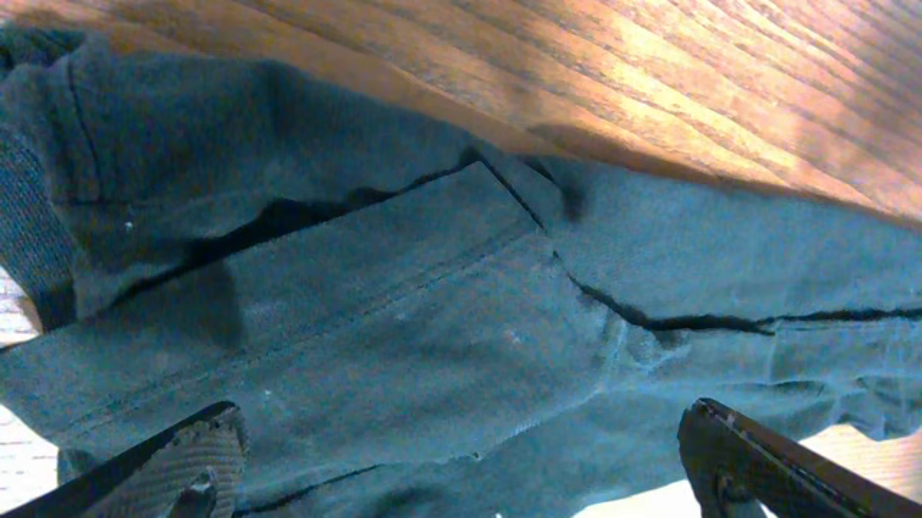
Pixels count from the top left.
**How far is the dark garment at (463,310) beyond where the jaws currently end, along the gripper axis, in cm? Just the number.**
4.5

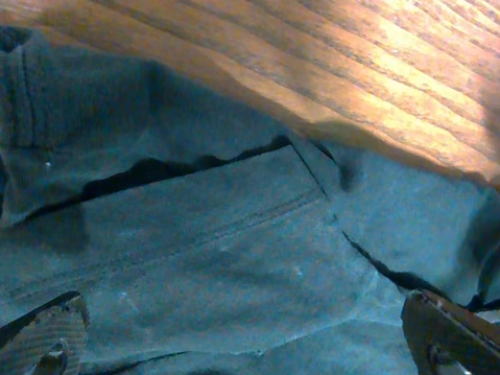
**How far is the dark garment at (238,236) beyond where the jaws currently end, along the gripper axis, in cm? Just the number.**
4.2

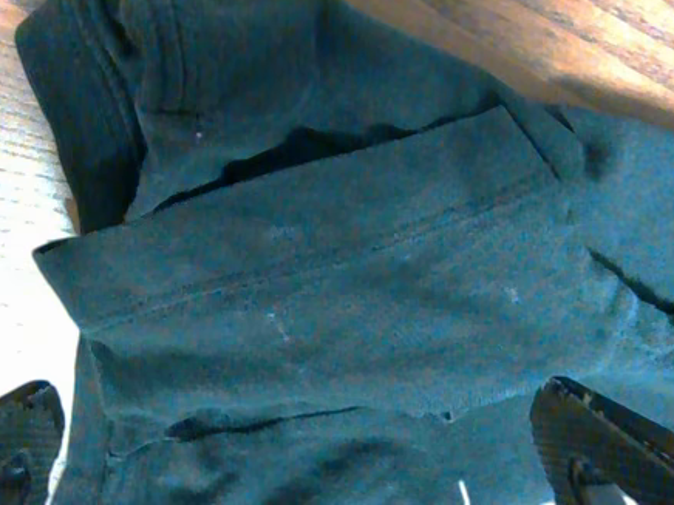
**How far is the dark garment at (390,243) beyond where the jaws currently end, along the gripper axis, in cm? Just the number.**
4.5

